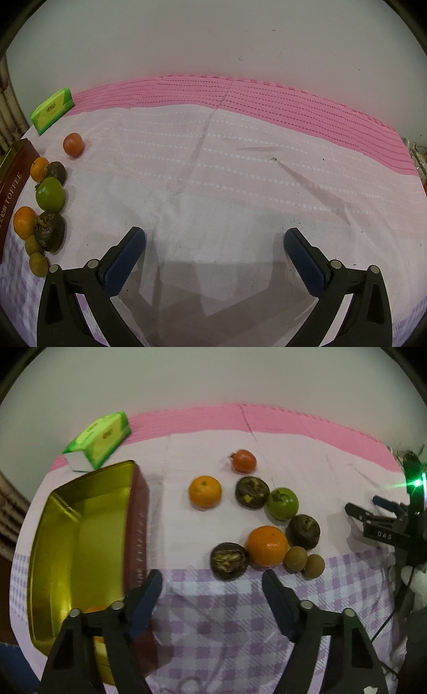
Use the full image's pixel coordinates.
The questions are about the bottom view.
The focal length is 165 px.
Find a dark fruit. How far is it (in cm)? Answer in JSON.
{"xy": [229, 560], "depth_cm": 14.2}
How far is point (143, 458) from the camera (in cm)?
24.3
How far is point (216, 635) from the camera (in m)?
0.130
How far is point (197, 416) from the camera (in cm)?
30.5
